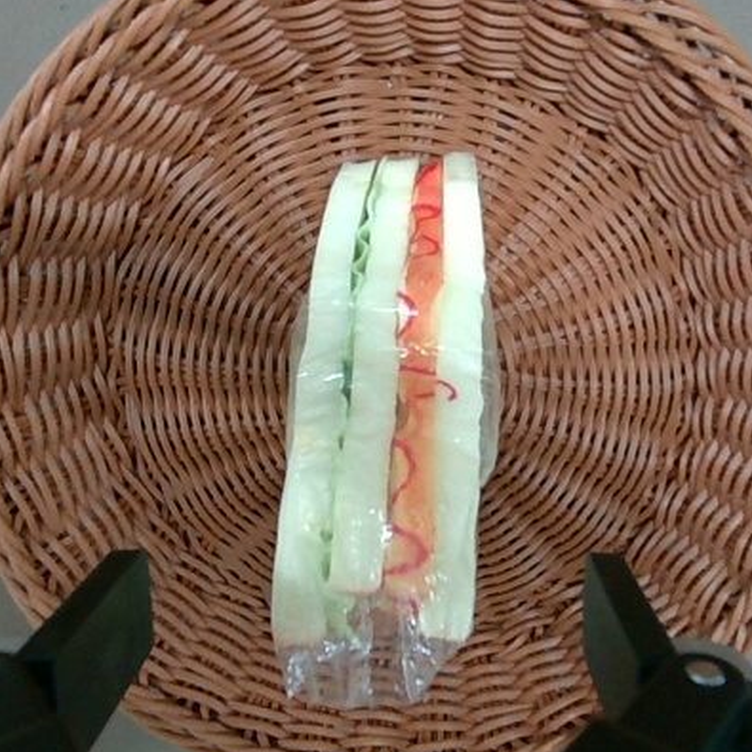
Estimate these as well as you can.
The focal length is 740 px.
Distance from the jaw tips to the sandwich at pixel x=385, y=433 along the approach axis? In inches, please. Spell it out.
Answer: One inch.
What's the vertical misalignment between the gripper heading and the sandwich at pixel x=385, y=433, seen in the wrist cam? In inches, please. Spell it out.
Answer: Up by one inch.
